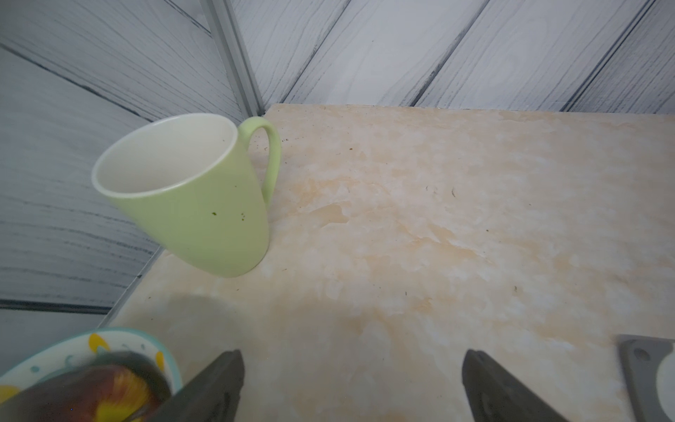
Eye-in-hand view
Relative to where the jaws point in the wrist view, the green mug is 4.5 cm up.
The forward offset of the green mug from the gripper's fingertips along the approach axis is 5.4 cm.
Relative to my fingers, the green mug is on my left.
